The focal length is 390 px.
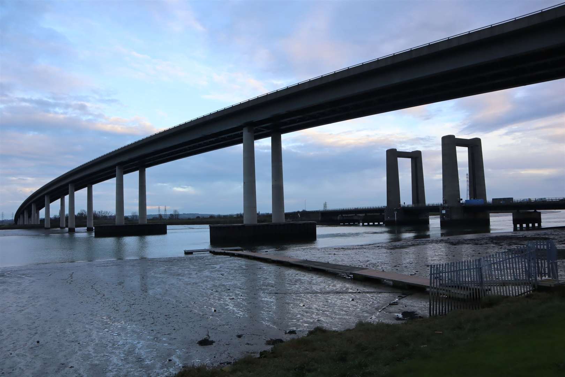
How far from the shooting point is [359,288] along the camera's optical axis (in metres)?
16.4

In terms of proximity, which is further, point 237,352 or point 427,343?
point 237,352

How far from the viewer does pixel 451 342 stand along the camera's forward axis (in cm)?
707

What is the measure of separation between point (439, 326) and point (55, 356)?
8.84 m

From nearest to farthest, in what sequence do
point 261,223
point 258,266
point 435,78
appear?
1. point 258,266
2. point 435,78
3. point 261,223

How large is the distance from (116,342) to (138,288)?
8.12 meters

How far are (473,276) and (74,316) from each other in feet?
42.0

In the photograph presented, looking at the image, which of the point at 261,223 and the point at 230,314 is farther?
the point at 261,223

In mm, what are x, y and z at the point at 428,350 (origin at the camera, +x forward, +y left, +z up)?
(6836, -2559, -2835)

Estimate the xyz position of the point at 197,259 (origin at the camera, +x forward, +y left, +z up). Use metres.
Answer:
(30.52, 6.68, -5.56)

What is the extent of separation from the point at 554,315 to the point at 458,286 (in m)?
4.04

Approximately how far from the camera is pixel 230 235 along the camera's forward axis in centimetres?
5353

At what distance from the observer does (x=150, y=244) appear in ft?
190

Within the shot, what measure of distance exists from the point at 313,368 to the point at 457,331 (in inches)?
121

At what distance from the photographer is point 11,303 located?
50.3 feet

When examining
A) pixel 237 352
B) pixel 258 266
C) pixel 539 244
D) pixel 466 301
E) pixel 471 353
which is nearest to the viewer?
pixel 471 353

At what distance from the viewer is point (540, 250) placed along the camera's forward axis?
1288cm

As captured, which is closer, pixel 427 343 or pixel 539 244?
pixel 427 343

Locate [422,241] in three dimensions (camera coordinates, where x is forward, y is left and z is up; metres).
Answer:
(44.22, -15.92, -6.03)

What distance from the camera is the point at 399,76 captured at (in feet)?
132

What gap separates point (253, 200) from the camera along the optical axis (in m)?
55.7

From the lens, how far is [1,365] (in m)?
8.68

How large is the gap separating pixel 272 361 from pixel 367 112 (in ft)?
161
